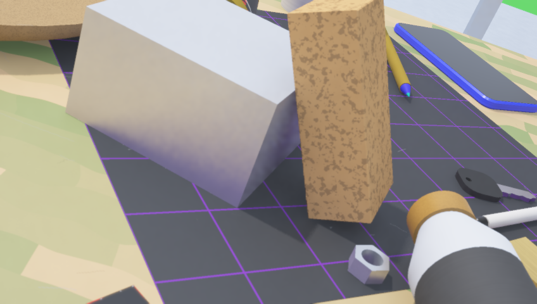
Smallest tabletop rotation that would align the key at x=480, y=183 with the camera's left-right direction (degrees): 5
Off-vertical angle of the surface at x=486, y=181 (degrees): 90
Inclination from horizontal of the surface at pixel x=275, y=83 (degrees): 0
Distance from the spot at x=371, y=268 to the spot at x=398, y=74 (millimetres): 253
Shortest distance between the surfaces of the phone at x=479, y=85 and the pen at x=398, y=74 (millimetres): 18
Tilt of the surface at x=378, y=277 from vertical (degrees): 0
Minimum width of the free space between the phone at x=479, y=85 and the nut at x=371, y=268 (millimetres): 275
